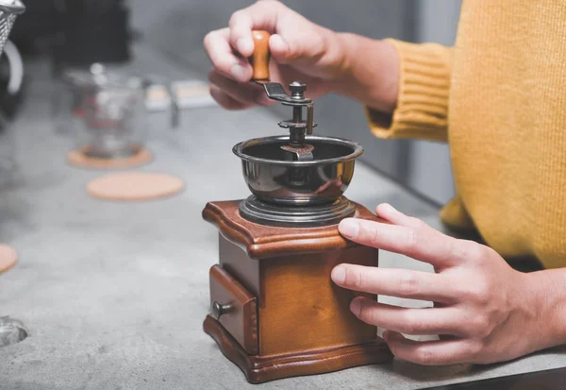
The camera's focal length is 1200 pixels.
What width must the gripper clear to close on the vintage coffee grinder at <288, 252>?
9.9 centimeters
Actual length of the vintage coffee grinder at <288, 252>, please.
21.6 centimeters
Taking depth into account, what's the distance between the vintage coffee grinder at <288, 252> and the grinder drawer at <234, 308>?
6.6 centimeters
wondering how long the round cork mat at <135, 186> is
9.7 centimeters
